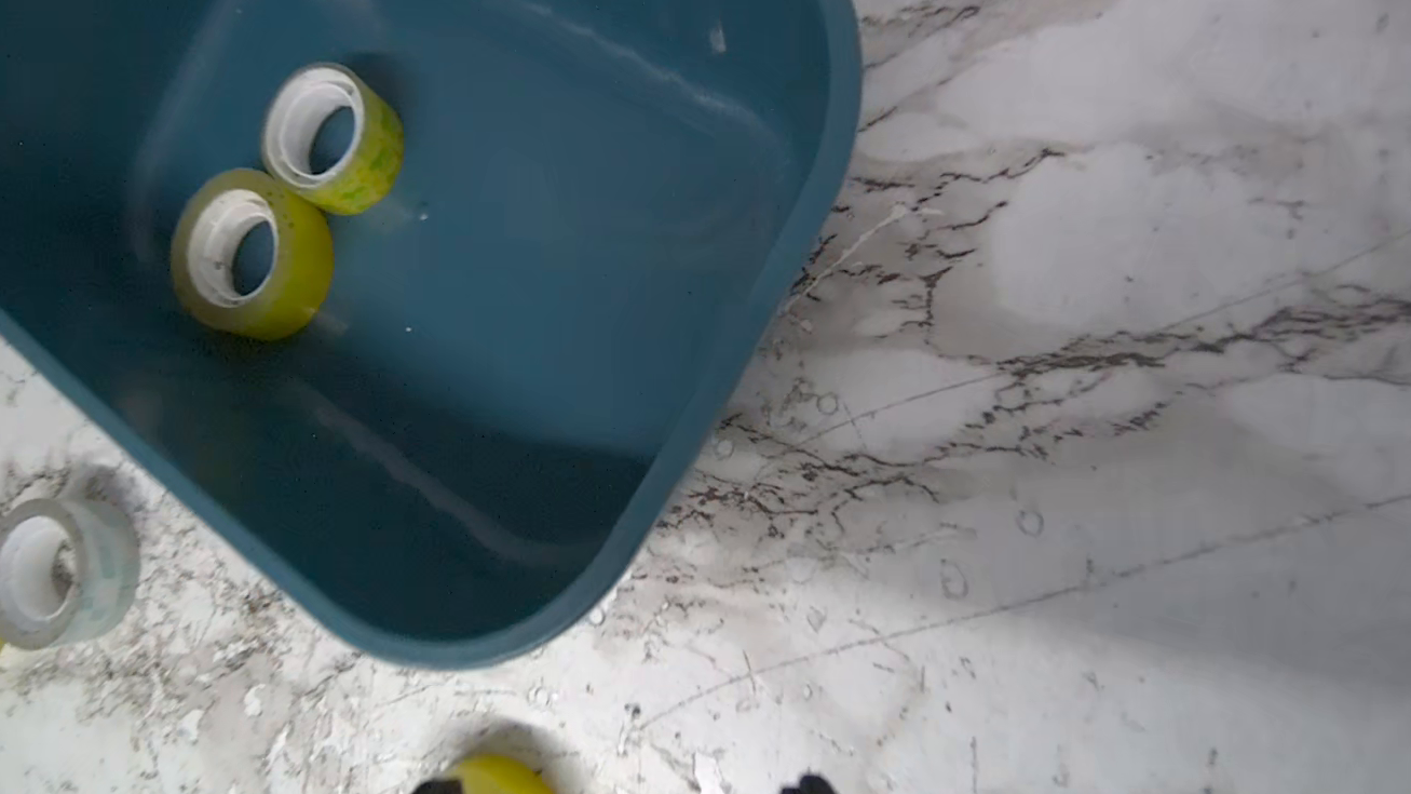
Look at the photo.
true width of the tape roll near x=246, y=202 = 2.0in
